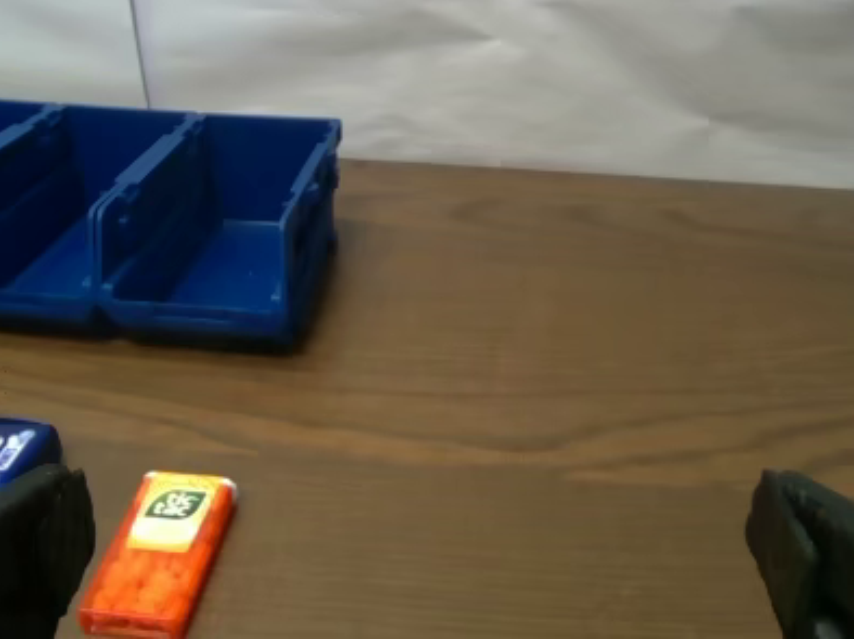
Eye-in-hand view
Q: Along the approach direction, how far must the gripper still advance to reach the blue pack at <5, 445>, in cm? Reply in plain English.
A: In the gripper's forward direction, the gap from the tips to the blue pack at <5, 445> measures 14.2 cm.
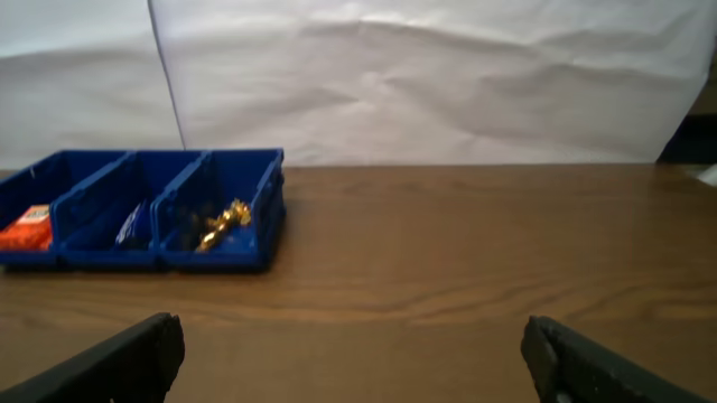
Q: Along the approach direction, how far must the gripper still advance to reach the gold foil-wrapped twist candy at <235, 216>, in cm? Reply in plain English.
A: In the gripper's forward direction, the gap from the tips to the gold foil-wrapped twist candy at <235, 216> measures 32.6 cm.
